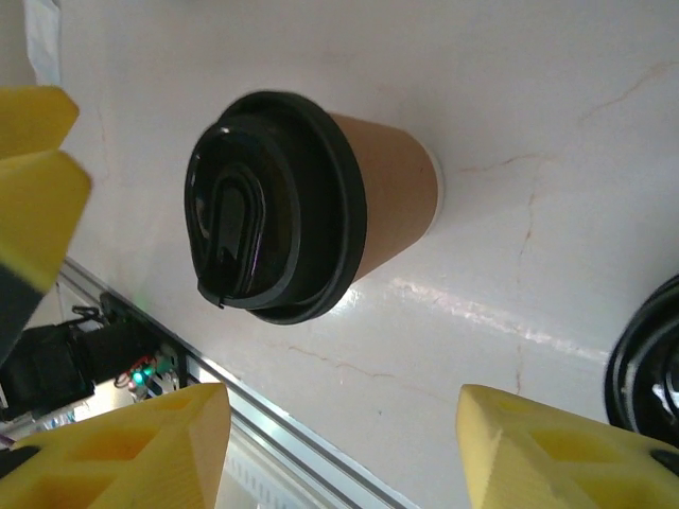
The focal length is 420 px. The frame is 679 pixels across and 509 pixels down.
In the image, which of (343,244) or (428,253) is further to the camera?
(428,253)

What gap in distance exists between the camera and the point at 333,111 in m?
0.246

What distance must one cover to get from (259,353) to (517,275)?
229 mm

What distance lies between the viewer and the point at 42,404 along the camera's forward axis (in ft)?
1.311

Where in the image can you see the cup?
(395, 195)

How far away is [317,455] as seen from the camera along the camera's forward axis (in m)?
0.331

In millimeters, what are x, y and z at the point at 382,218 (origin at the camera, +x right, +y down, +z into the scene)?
(17, -13, 156)

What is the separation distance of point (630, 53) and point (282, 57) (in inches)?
7.41

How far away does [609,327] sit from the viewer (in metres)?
0.175

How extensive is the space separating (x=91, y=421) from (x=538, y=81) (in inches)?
7.54

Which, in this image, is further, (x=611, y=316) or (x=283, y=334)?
(x=283, y=334)

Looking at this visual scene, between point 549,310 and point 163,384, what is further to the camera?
point 163,384

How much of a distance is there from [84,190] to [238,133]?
5.2 cm

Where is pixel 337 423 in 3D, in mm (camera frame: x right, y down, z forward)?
(0, 124, 305)

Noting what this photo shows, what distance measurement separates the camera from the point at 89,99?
1.532 ft

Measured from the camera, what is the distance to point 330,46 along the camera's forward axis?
23.8cm

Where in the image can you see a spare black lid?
(649, 371)

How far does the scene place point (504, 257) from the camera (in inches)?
7.81

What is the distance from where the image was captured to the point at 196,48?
319 millimetres
